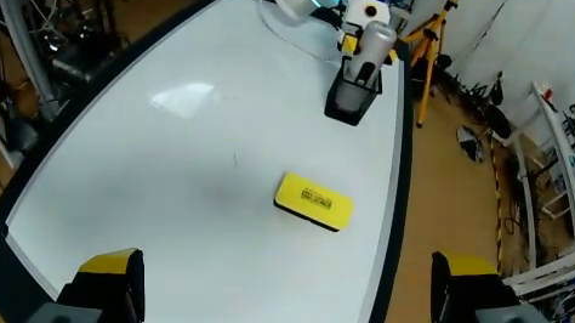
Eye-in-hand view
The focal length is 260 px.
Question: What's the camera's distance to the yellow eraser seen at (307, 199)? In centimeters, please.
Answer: Maybe 35.2 cm.

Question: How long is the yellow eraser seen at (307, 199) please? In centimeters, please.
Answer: About 11.1 cm.

